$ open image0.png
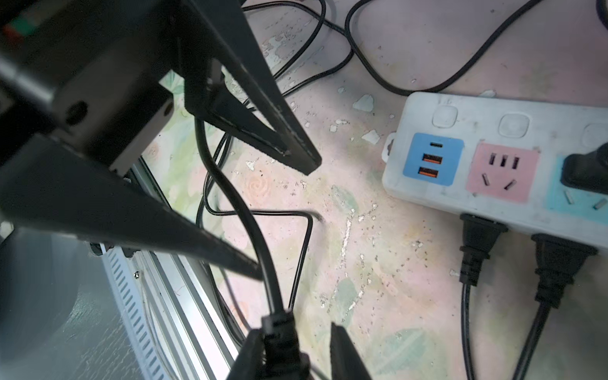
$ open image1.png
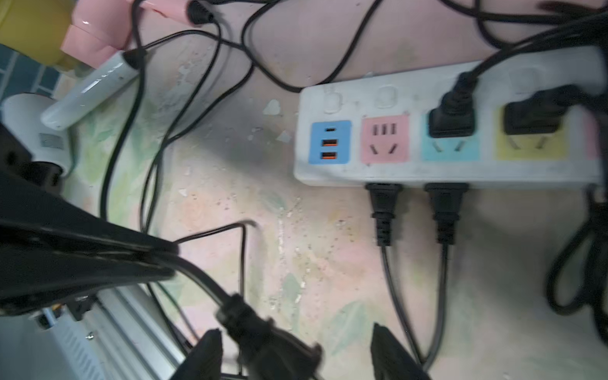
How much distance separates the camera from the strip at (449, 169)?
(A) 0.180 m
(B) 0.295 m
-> (A) 0.180 m
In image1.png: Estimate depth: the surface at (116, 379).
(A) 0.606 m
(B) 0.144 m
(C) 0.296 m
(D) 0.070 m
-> (C) 0.296 m
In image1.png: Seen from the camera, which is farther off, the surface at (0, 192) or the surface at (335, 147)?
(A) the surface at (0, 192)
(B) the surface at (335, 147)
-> (B) the surface at (335, 147)
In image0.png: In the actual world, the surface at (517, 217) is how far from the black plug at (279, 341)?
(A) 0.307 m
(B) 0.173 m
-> (B) 0.173 m
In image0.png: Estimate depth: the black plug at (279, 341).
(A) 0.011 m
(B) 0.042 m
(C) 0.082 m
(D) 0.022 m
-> (C) 0.082 m
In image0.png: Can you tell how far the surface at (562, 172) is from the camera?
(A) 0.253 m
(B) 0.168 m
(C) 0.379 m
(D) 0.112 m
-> (B) 0.168 m
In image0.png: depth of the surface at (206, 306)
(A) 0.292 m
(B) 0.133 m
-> (A) 0.292 m
